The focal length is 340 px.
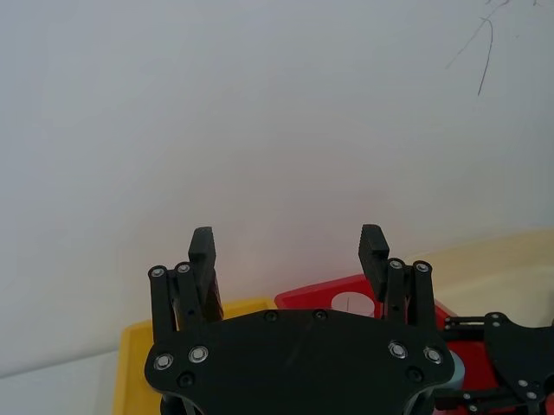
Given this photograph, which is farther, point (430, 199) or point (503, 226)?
point (503, 226)

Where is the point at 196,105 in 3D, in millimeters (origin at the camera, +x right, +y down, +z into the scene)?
(-91, -118, 391)

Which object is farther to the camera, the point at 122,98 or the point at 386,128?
the point at 386,128

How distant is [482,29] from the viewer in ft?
1.560

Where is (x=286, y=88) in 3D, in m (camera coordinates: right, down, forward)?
(0.013, -0.148, 0.419)

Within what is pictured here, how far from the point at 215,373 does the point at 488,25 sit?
581 millimetres

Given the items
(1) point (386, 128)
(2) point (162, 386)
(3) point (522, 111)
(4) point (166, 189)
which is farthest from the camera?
(3) point (522, 111)

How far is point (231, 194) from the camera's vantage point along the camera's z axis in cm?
42.7

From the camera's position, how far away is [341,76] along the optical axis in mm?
438

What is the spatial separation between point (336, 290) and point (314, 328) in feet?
1.286

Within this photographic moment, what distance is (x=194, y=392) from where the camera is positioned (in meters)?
0.092

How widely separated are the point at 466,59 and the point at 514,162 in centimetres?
22.7

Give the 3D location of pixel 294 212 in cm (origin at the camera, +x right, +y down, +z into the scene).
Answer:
(2.5, 0.5, 46.9)

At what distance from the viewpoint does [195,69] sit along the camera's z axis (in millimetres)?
379

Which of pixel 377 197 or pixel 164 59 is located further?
pixel 377 197

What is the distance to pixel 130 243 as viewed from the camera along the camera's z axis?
42.8 centimetres

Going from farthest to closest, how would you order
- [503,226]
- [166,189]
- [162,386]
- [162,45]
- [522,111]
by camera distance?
1. [503,226]
2. [522,111]
3. [166,189]
4. [162,45]
5. [162,386]

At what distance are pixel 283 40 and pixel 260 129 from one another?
0.348ft

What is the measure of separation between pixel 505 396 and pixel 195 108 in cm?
39.3

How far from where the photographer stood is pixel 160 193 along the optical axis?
0.409 metres

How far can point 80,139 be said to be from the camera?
36.0 centimetres

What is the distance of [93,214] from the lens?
401 mm

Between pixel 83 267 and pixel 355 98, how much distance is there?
1.353 ft
